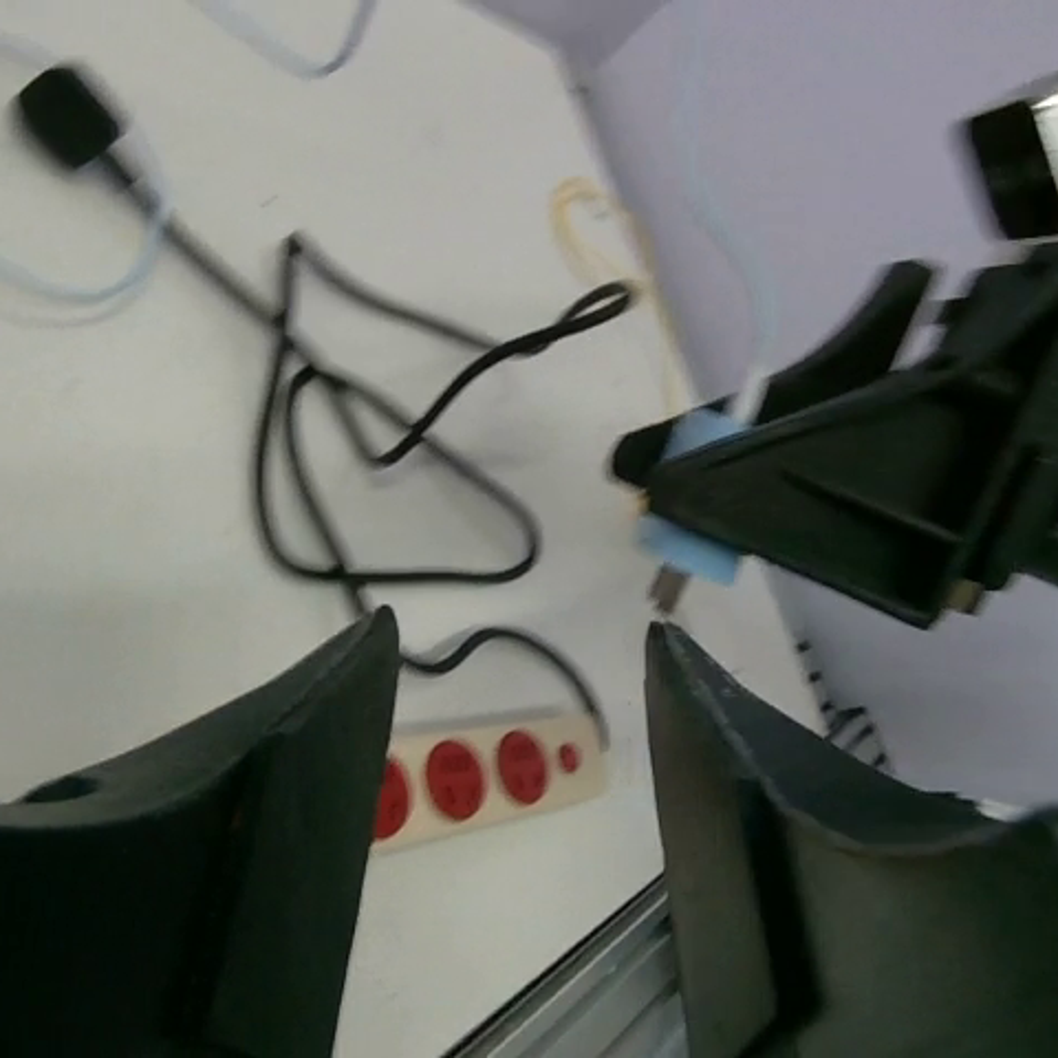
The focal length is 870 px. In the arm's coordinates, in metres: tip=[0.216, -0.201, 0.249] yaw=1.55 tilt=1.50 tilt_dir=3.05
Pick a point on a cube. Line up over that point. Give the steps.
Cube: at (697, 549)
Where the gripper would land: (20, 853)
Error right in the image ≈ 0.070 m
Error up in the image ≈ 0.055 m
Image right, in the arm's axes = (cos(yaw), sin(yaw)) = (cos(1.55), sin(1.55)) = (0.021, 1.000)
Image up, in the arm's axes = (-sin(yaw), cos(yaw)) = (-1.000, 0.021)
Move = error right × image right + error up × image up = 0.070 × (0.021, 1.000) + 0.055 × (-1.000, 0.021) = (-0.054, 0.071) m
New position = tip + move = (0.216, -0.201) + (-0.054, 0.071) = (0.162, -0.130) m
Distance to move = √((-0.054)² + 0.071²) = 0.089 m
Lined up to begin with (within 0.02 m)? 0.089 ≥ 0.02, so no
